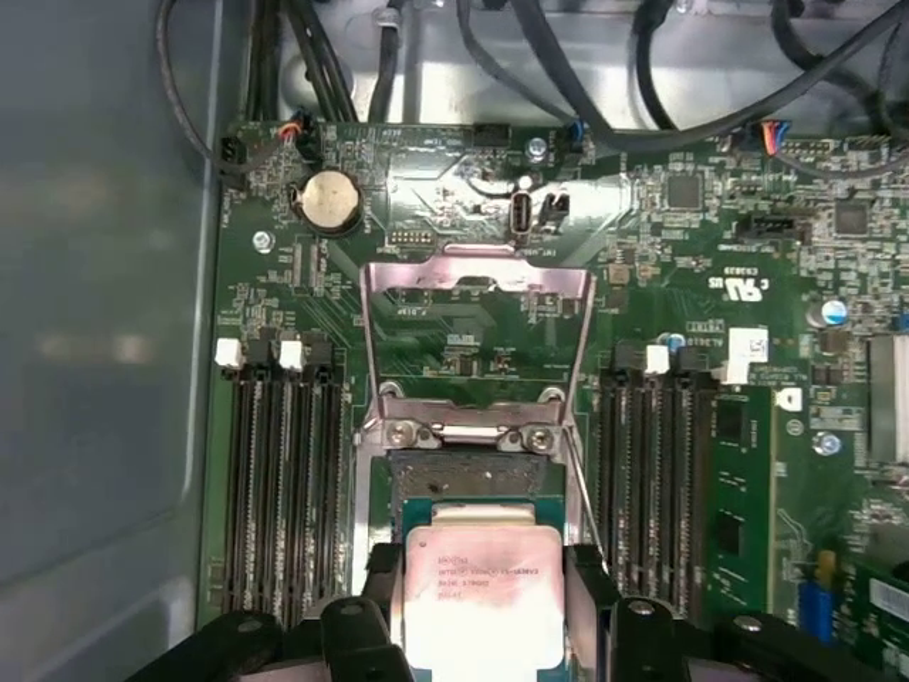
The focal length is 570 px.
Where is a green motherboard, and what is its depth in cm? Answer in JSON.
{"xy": [733, 468], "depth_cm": 16.9}
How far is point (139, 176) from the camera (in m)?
0.153
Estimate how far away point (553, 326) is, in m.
0.193
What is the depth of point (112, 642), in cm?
15.0
